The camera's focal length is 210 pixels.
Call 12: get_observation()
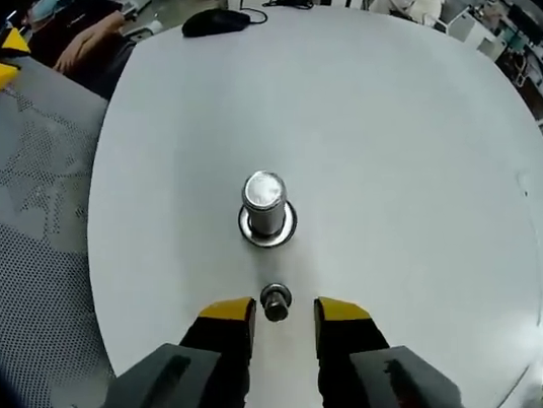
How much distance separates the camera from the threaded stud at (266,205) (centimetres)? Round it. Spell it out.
Nine centimetres.
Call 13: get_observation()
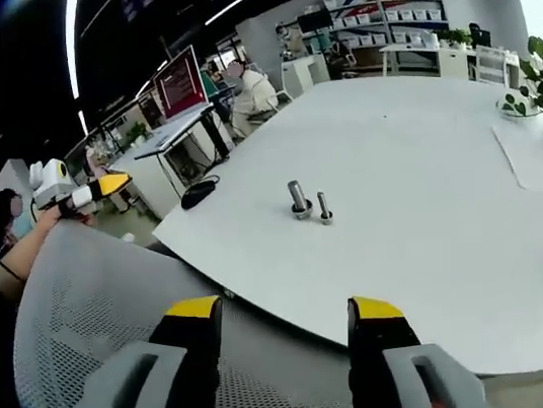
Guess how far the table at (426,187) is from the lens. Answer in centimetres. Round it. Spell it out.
Thirty centimetres.
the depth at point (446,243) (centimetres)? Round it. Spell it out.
Twenty-two centimetres.
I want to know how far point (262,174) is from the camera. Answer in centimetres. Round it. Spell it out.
Fifty-three centimetres.
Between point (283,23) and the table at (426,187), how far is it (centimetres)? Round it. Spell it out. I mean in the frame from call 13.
Five hundred fifty-three centimetres.
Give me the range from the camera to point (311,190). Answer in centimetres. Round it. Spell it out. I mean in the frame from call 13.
Forty-one centimetres.
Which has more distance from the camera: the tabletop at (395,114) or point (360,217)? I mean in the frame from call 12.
The tabletop at (395,114).
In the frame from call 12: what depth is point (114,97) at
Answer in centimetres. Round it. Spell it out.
Twenty-two centimetres.
